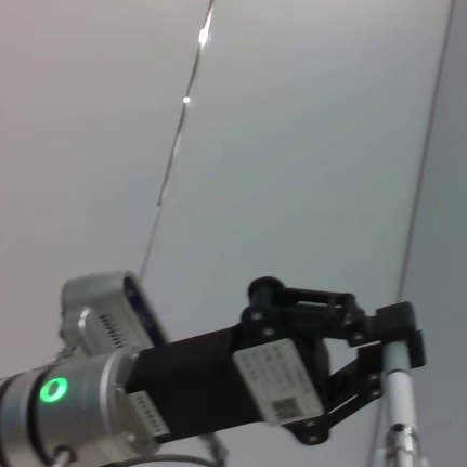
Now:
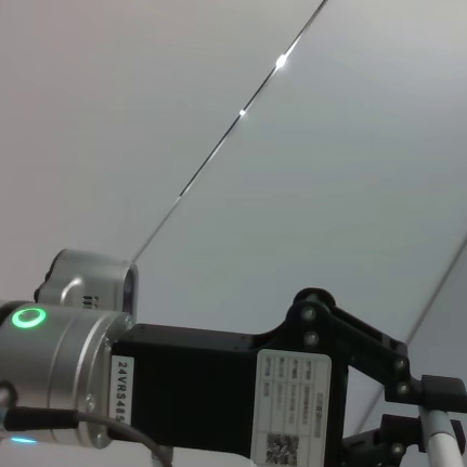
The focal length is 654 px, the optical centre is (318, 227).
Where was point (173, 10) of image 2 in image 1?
[87, 34]
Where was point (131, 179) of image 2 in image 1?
[113, 201]
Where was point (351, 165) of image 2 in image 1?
[303, 112]
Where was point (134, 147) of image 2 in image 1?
[104, 172]
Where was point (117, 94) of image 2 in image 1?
[69, 131]
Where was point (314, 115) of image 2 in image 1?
[252, 79]
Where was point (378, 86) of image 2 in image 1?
[300, 29]
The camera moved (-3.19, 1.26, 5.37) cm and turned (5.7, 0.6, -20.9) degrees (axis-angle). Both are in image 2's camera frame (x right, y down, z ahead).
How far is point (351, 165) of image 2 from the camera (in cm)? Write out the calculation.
Match in image 1: (303, 112)
Lens distortion: small
With the camera's turn undone = (303, 112) rotated by (-5.7, -0.6, 20.9) degrees = (326, 178)
Parallax in x = 326 − 351 = -25 px
Pixels from centre = 326 − 318 = 8 px
Depth = (focal length × move right − pixels from centre × move ahead) ÷ parallax = (654 × (-3.19) − 8 × 5.37) ÷ (-25) = (-2086.26 − 42.96) ÷ (-25) = -2129.22 ÷ (-25) = 85.2 cm
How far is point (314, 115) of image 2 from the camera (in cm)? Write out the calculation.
Match in image 1: (252, 79)
Lens distortion: small
With the camera's turn undone = (252, 79) rotated by (-5.7, -0.6, 20.9) degrees = (291, 130)
Parallax in x = 291 − 314 = -23 px
Pixels from centre = 291 − 318 = -27 px
Depth = (focal length × move right − pixels from centre × move ahead) ÷ parallax = (654 × (-3.19) − (-27) × 5.37) ÷ (-23) = (-2086.26 − (-144.99)) ÷ (-23) = -1941.27 ÷ (-23) = 84.4 cm
